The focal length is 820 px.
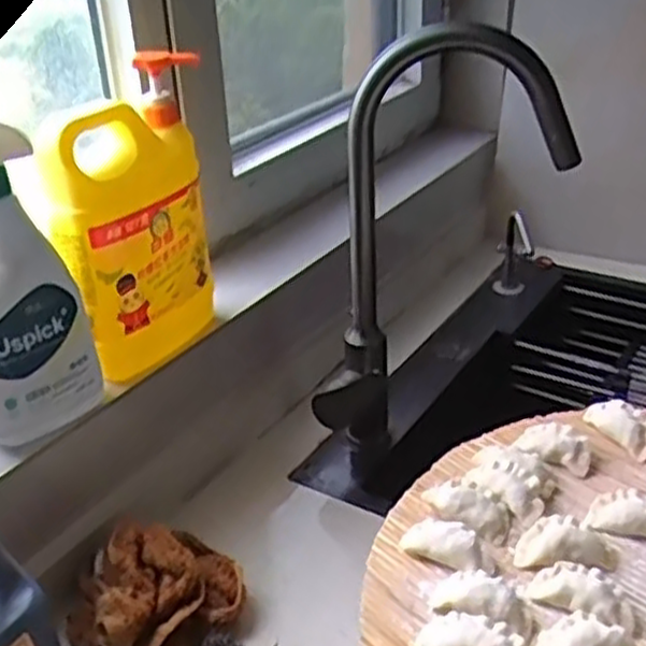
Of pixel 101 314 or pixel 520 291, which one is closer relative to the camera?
pixel 101 314

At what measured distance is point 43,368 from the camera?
0.661 metres

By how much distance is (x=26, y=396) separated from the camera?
657 mm

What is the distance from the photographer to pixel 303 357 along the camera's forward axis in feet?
3.033

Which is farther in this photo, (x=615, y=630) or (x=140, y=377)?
(x=140, y=377)

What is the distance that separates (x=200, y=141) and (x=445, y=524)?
1.789ft

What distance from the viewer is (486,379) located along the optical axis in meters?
1.174

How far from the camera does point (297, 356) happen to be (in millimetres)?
919

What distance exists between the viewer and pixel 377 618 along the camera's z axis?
524 mm

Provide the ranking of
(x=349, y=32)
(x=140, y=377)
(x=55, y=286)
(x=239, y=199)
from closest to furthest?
1. (x=55, y=286)
2. (x=140, y=377)
3. (x=239, y=199)
4. (x=349, y=32)

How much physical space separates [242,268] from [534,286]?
0.442 m

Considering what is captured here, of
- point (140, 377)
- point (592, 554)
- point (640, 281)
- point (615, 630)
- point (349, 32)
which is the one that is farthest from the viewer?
point (349, 32)

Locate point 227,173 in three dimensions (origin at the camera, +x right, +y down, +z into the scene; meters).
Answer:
(-0.111, -0.173, 0.954)

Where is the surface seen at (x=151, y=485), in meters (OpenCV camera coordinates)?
(-0.173, 0.164, 0.832)

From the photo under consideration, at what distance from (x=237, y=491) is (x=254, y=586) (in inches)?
5.96

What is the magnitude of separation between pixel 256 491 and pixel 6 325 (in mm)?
328

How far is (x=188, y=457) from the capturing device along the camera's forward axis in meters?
0.844

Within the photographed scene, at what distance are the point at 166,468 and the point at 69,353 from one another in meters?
0.208

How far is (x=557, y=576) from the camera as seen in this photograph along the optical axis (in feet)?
1.774

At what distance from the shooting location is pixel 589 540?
56.6 centimetres

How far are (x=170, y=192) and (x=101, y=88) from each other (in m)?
0.193

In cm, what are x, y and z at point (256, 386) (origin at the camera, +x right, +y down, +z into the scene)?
(-7.2, 6.9, 89.2)

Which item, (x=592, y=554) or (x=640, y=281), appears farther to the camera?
(x=640, y=281)
